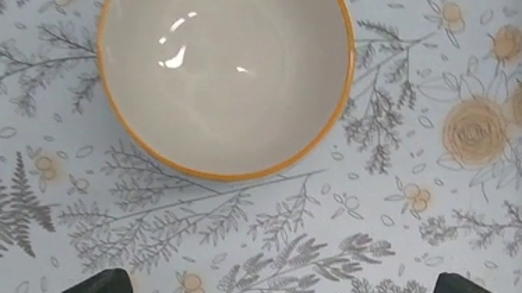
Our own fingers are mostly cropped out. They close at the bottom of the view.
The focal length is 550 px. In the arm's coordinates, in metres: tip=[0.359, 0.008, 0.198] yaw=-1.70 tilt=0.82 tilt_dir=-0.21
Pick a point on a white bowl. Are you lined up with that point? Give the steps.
White bowl: at (239, 45)
Where the gripper would land if it went straight down: (262, 229)
Error right in the picture ≈ -0.013 m
Error up in the picture ≈ 0.098 m
Picture right, in the arm's axes = (cos(yaw), sin(yaw)) = (cos(-1.70), sin(-1.70)) = (-0.129, -0.992)
Picture up, in the arm's axes = (-sin(yaw), cos(yaw)) = (0.992, -0.129)
Move = error right * picture right + error up * picture up = -0.013 * (-0.129, -0.992) + 0.098 * (0.992, -0.129) = (0.099, 0.000) m
Goal = tip + move = (0.359, 0.008) + (0.099, 0.000) = (0.458, 0.008) m
Distance to move = sqrt(0.099^2 + 0.000^2) = 0.099 m
Lined up (within 0.02 m)? 0.099 >= 0.02, so no
